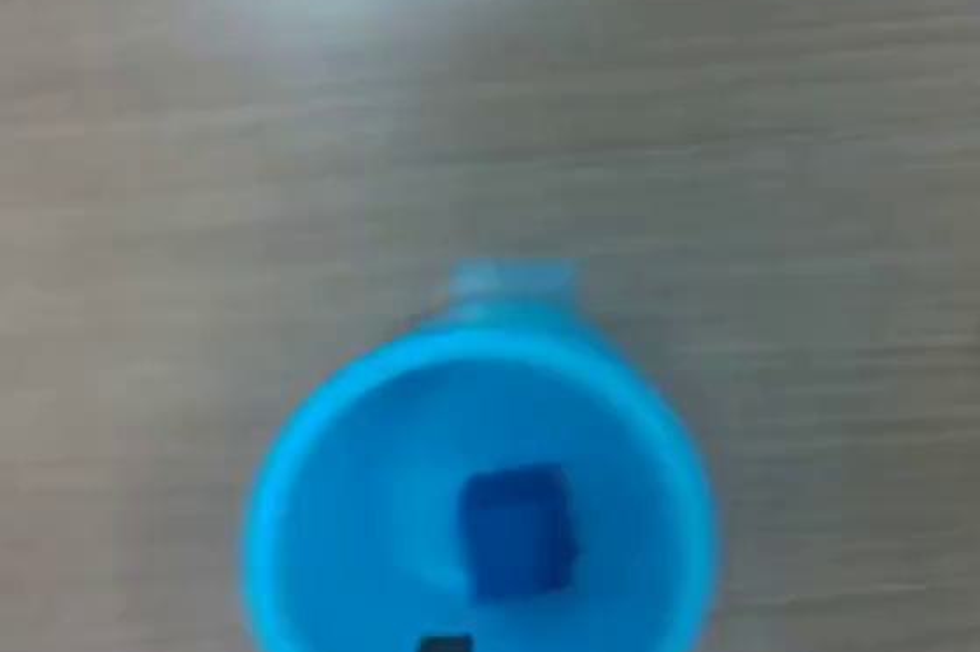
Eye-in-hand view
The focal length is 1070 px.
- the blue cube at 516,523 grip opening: 0.030 meters.
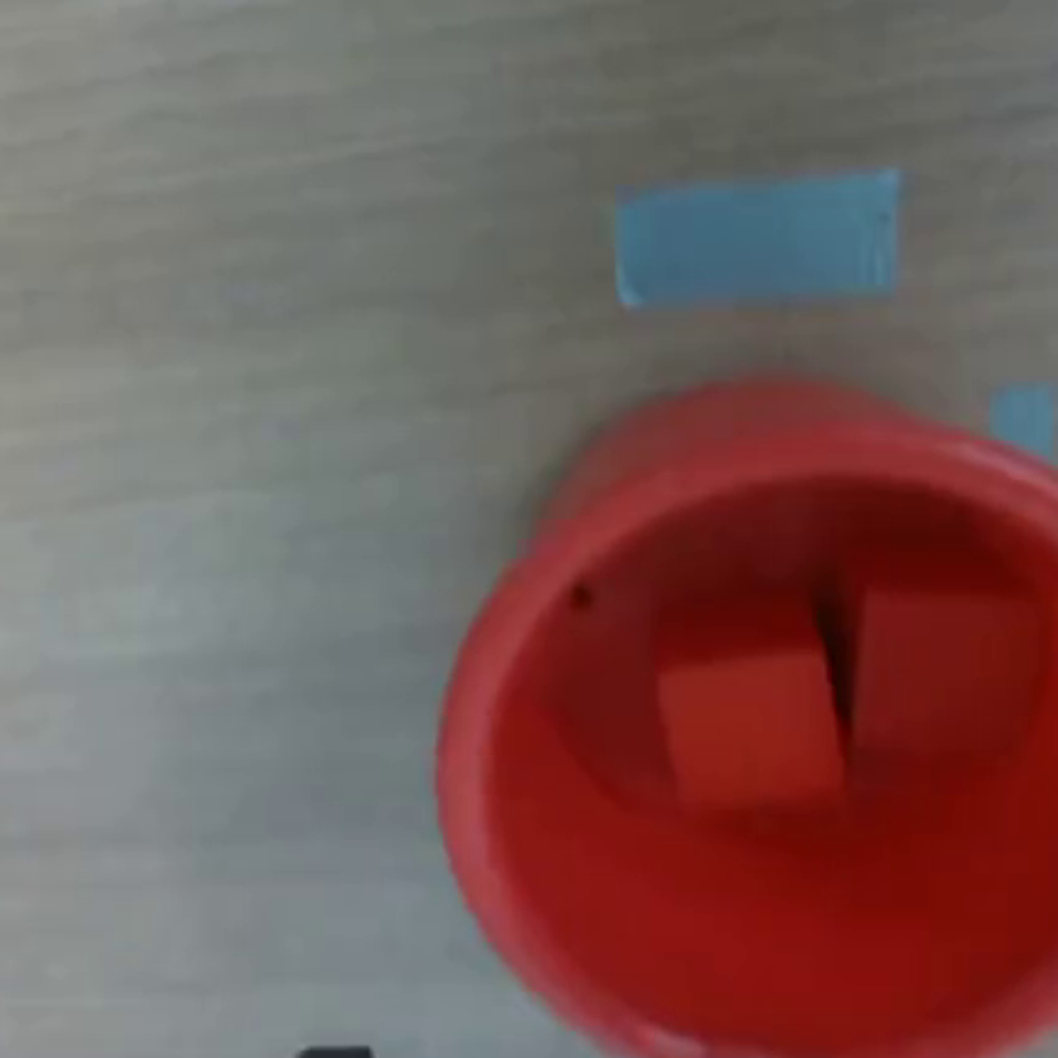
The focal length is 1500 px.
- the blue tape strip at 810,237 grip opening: 0.018 meters.
